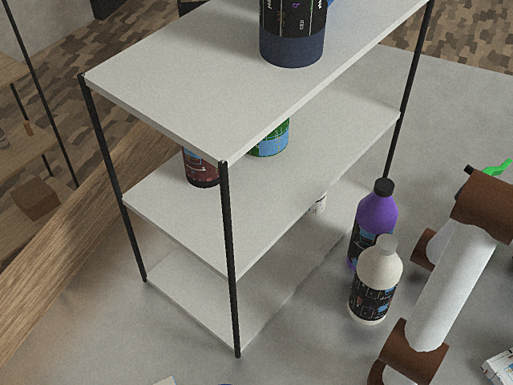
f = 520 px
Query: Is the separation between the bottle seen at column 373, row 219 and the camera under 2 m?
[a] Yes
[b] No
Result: a
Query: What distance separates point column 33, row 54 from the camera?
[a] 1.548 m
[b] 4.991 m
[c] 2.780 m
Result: c
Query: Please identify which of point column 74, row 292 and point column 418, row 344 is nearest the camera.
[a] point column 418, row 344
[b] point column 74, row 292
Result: a
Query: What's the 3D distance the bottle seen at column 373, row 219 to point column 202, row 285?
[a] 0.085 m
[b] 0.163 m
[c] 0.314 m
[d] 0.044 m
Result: c
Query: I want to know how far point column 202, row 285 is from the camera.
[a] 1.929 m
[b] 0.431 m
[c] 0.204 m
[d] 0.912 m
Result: d
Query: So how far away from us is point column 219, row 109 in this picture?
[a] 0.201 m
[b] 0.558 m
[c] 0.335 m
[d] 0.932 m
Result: b
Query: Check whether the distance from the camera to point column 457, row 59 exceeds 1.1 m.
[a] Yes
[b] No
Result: a
